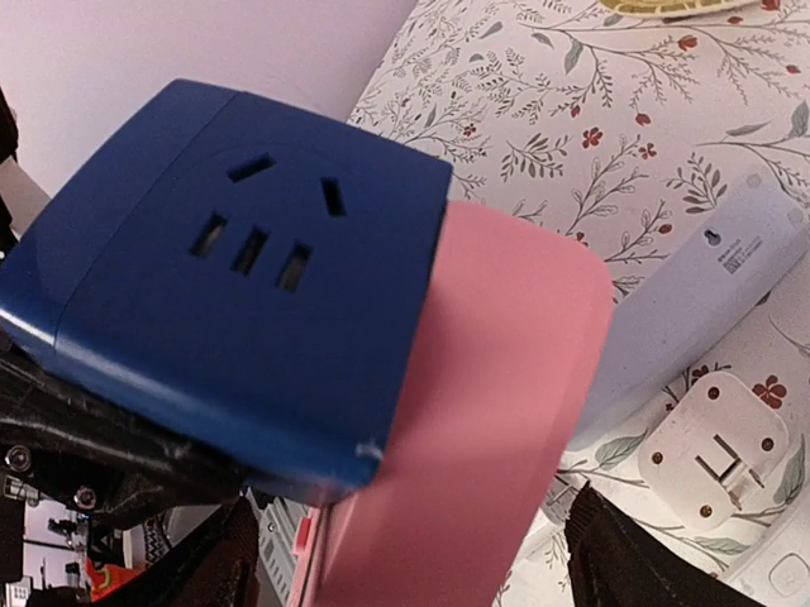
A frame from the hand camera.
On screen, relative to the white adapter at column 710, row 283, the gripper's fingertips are lower.
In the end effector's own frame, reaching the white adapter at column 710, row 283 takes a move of 136 mm to the right, 25 mm up and 87 mm forward.
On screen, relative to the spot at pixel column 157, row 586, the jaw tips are higher.
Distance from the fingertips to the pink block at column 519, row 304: 63 mm.
